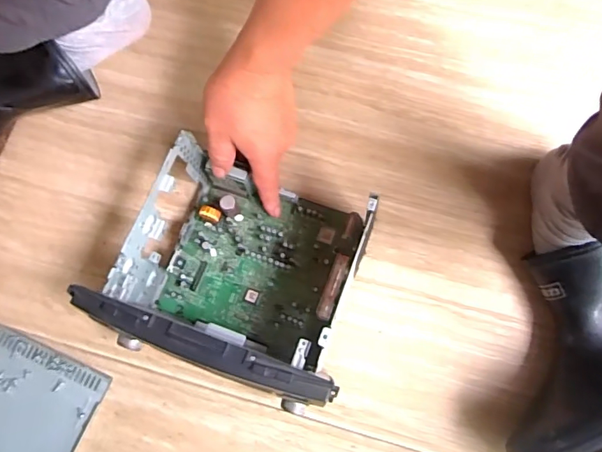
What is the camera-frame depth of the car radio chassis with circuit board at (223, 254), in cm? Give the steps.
Edge pixels: (70, 298), (339, 388)
Physical size across the line of sight: about 25.0 cm
Size in pixels = sqrt((339 - 70)^2 + (388 - 298)^2) = 284 px
Focal length: about 470 px
Distance from the camera = focal length * physical size / size in pixels = 470 * 25.0 / 284 = 41.4 cm
